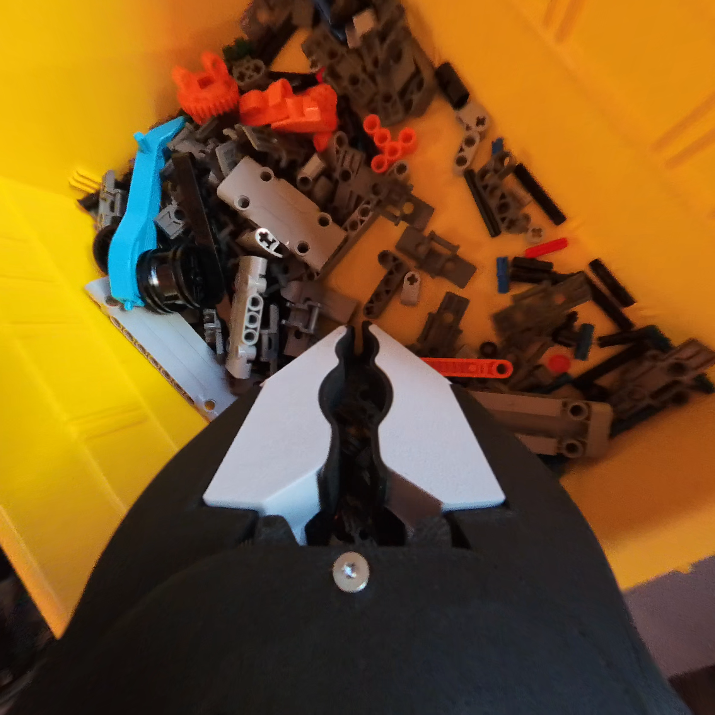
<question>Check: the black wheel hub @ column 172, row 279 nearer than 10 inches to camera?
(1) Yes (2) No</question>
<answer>(1) Yes</answer>
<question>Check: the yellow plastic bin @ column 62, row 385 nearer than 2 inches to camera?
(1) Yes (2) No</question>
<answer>(2) No</answer>
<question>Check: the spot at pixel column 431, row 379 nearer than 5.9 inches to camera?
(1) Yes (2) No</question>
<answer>(1) Yes</answer>
